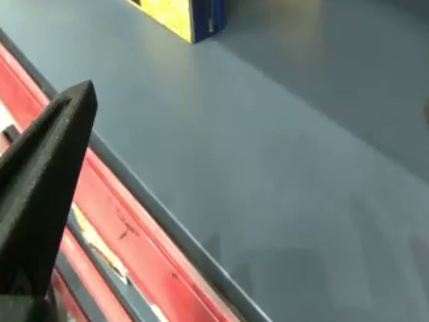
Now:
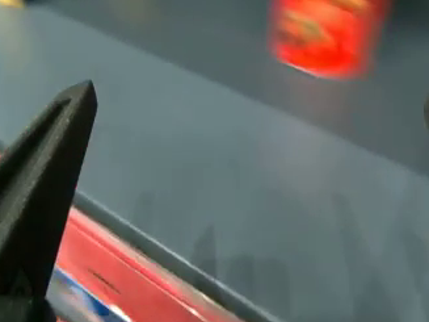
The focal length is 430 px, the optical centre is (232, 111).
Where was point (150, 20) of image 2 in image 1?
[333, 75]
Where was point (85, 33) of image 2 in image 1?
[261, 82]
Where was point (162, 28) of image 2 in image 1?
[349, 88]
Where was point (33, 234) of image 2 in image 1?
on the gripper
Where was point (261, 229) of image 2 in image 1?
out of view
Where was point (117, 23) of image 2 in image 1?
[296, 73]
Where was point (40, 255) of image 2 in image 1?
on the gripper
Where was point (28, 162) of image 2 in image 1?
on the gripper
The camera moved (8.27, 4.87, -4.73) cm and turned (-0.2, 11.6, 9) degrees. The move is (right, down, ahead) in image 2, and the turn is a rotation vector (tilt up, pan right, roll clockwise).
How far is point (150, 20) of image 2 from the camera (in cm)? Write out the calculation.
Same point in image 1: (333, 75)
Lens distortion: small
Without the rotation = (333, 75) rotated by (0.2, -11.6, -9) degrees = (238, 66)
Disparity in x = 238 − 150 = 88 px
Pixels from centre = 238 − 232 = 6 px
Depth = (focal length × move right − pixels from centre × move ahead) / disparity = (430 × 8.27 − 6 × (-4.73)) / 88 = (3556.1 − (-28.38)) / 88 = 3584.48 / 88 = 40.7 cm
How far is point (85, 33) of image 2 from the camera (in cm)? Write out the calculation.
Same point in image 1: (261, 82)
Lens distortion: small
Without the rotation = (261, 82) rotated by (0.2, -11.6, -9) degrees = (169, 83)
Disparity in x = 169 − 85 = 84 px
Pixels from centre = 169 − 232 = -63 px
Depth = (focal length × move right − pixels from centre × move ahead) / disparity = (430 × 8.27 − (-63) × (-4.73)) / 84 = (3556.1 − 297.99) / 84 = 3258.11 / 84 = 38.8 cm
